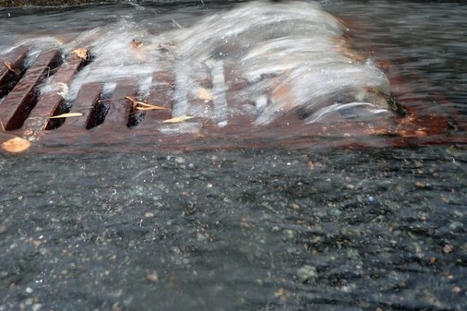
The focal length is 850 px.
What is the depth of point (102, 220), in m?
1.17
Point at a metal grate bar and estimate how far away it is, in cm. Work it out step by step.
Pixel: (53, 98)
Edge pixels: (30, 135), (77, 55)
Size in pixels = √((77 − 30)² + (135 − 55)²) = 93 px
Actual size ≈ 15.7 cm
Depth = focal length × actual size / size in pixels = 850 × 15.7 / 93 = 143.5 cm
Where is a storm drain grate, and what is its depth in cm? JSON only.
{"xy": [139, 114], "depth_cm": 139.6}
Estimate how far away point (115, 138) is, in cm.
132.8
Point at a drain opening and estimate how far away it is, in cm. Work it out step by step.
Pixel: (32, 92)
Edge pixels: (8, 130), (57, 52)
Size in pixels = √((57 − 8)² + (130 − 52)²) = 92 px
Actual size ≈ 16.0 cm
Depth = focal length × actual size / size in pixels = 850 × 16.0 / 92 = 147.8 cm
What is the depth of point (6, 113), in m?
1.41
